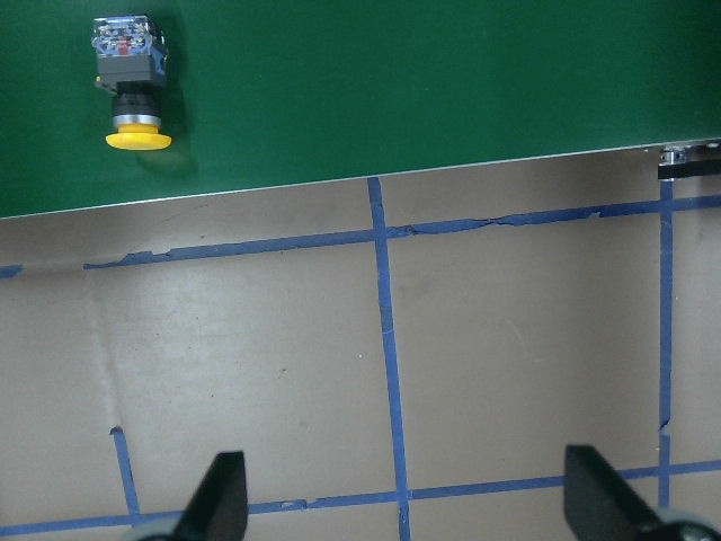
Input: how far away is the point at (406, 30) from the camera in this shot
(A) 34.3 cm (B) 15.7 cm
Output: (A)
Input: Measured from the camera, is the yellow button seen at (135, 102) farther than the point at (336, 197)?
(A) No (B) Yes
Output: (A)
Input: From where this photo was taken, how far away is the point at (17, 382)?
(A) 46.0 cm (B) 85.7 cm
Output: (A)
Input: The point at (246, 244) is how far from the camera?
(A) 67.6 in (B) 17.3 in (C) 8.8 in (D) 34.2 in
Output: (B)
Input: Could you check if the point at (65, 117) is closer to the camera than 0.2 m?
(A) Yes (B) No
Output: (B)
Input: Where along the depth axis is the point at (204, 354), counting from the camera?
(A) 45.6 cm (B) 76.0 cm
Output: (A)
